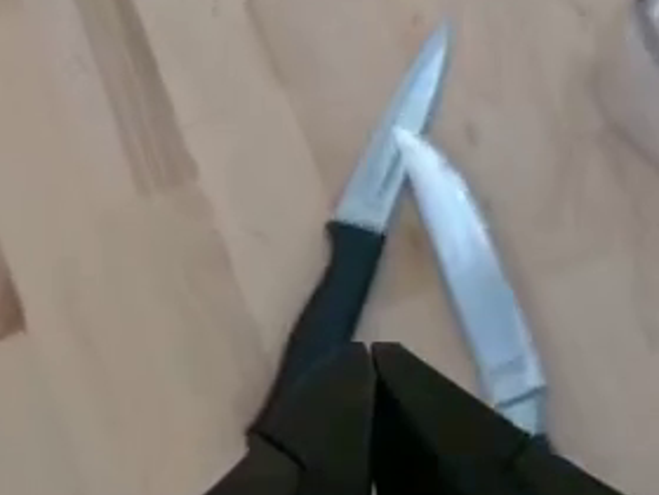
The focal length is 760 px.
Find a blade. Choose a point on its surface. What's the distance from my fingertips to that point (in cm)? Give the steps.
Where the fingertips would meet: at (364, 369), depth ~ 10.9 cm
Blade: at (493, 321), depth ~ 29.3 cm
Ahead = object depth - fingertip depth = 29.3 - 10.9 = 18.4 cm
Right of the fingertips ~ 6.8 cm
Down from the fingertips ~ 1.3 cm
Total distance = sqrt(ahead**2 + right**2 + down**2) = sqrt(18.4**2 + 6.8**2 + 1.3**2) = 19.7 cm
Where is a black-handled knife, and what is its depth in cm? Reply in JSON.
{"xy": [321, 333], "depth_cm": 29.5}
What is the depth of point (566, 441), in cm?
29.4
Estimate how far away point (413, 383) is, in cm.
8.9
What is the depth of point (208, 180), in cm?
31.5
